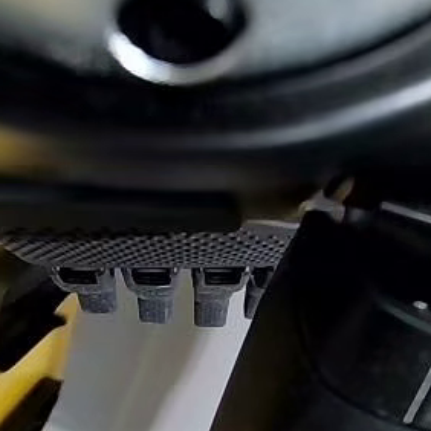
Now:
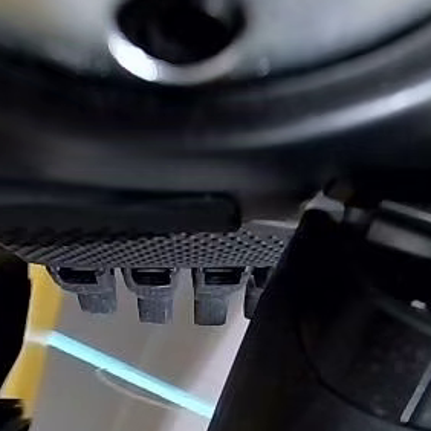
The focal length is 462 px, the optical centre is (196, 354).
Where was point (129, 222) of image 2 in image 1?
on the gripper
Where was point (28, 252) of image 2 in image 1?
on the gripper
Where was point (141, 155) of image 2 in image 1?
on the gripper
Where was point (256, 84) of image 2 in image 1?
on the gripper
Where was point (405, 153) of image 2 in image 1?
on the gripper
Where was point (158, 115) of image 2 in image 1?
on the gripper
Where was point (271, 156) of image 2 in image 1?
on the gripper
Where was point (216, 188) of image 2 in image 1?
on the gripper
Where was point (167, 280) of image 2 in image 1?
on the gripper
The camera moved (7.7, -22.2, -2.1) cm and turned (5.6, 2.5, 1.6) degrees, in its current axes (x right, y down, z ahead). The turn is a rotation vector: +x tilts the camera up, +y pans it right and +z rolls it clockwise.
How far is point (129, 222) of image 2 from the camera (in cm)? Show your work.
In image 1: it moves with the camera, so can't triangulate
Estimated depth ≈ 6.7 cm
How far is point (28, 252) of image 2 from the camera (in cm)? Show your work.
In image 1: it moves with the camera, so can't triangulate
Estimated depth ≈ 9.7 cm
